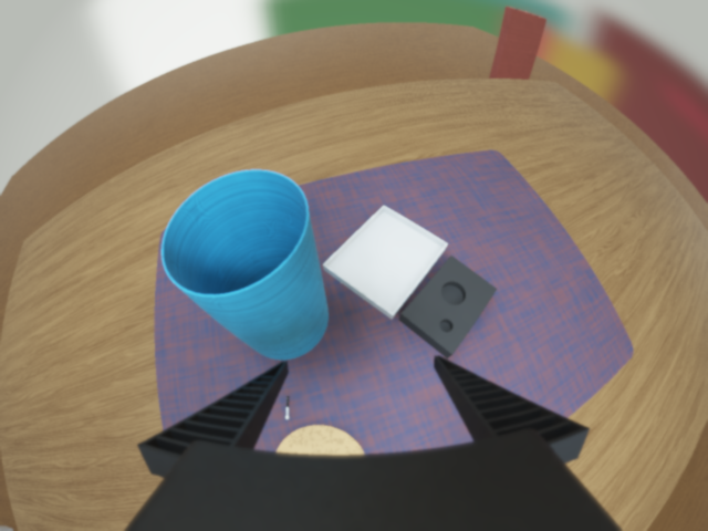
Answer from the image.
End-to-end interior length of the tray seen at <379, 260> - 11 centimetres
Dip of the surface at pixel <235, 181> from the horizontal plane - 90 degrees
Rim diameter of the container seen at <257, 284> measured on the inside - 10 centimetres
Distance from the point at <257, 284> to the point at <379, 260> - 21 centimetres
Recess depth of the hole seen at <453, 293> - 1 centimetre
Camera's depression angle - 59 degrees
